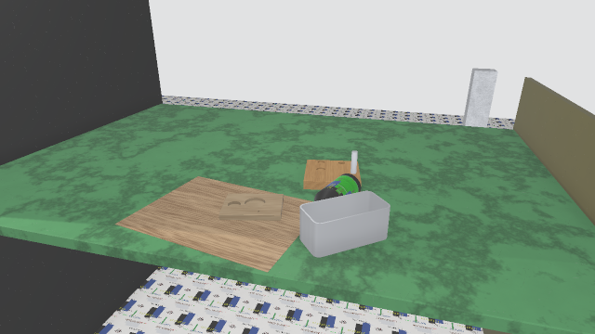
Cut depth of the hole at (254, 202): 0.7 cm
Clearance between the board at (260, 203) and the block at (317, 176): 7.8 cm
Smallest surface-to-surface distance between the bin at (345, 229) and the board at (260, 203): 7.8 cm
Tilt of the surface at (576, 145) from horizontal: 90°
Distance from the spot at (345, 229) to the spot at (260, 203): 26.6 cm
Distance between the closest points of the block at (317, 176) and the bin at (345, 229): 15.2 cm
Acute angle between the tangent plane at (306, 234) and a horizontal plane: 90°
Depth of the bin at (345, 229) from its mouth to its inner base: 7.4 cm
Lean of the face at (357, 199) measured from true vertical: 0°
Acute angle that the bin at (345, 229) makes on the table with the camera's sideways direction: 24°
